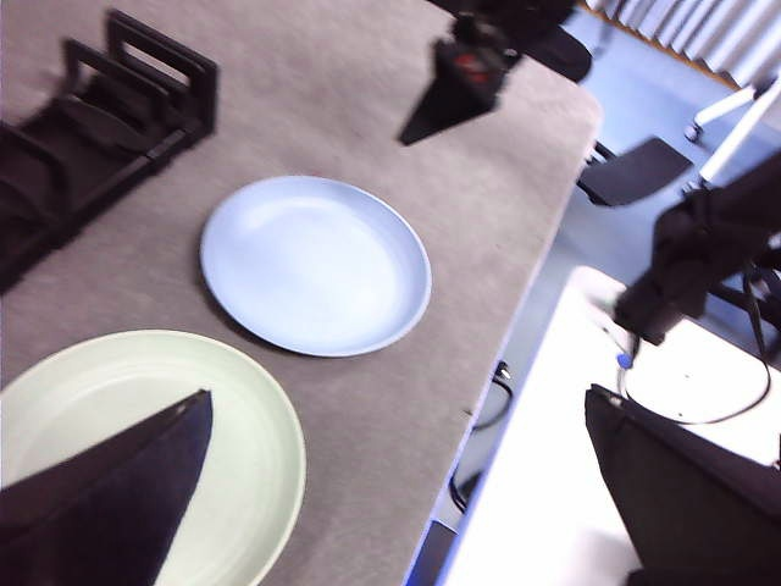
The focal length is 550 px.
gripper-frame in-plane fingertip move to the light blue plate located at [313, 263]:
0.080 metres to the left / 0.080 metres down
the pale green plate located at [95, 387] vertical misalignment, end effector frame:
0.123 metres down
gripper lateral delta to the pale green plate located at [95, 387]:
0.209 metres to the left
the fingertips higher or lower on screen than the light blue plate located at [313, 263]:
lower
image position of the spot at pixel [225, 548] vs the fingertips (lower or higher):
lower
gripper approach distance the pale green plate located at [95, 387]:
0.221 metres
